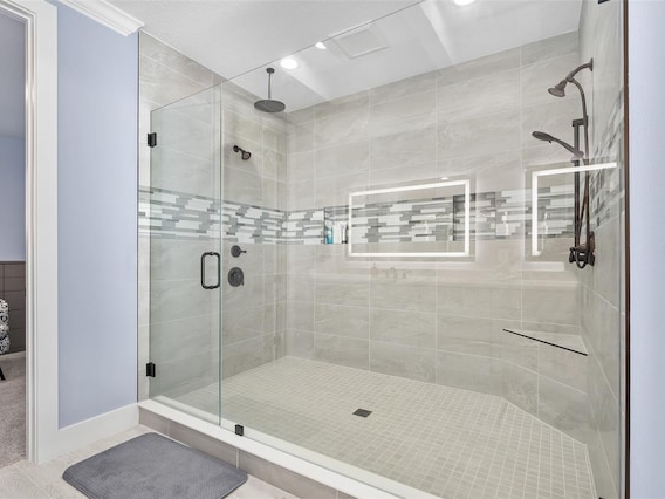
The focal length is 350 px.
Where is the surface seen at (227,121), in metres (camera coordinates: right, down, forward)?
(-0.68, -0.83, 2.24)

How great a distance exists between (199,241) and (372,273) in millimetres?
1137

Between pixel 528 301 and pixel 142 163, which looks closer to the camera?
pixel 528 301

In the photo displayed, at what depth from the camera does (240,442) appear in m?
1.73

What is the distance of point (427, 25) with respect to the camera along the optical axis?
177 centimetres

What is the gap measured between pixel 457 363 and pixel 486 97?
54.0 inches

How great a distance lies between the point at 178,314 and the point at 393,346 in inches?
56.0

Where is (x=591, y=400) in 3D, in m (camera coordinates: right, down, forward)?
(1.03, 0.60, 1.39)

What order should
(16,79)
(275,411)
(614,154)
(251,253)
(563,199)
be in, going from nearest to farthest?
(614,154)
(563,199)
(275,411)
(251,253)
(16,79)

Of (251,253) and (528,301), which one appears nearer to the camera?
(528,301)

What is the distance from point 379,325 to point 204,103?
1.82 metres

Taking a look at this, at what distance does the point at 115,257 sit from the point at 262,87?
1.39m

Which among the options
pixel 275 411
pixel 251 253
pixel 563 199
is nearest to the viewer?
pixel 563 199

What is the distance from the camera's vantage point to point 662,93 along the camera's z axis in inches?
33.9

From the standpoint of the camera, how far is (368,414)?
187 cm

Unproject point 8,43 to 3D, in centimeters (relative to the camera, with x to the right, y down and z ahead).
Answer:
(-235, -149, 251)

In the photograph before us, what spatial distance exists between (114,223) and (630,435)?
2.50 m

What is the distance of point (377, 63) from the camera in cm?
205

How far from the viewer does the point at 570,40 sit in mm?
1508

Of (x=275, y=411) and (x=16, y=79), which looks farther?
(x=16, y=79)

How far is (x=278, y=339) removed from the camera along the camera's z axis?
7.57 ft

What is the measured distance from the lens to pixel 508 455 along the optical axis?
1528mm

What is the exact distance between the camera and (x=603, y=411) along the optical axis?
46.9 inches
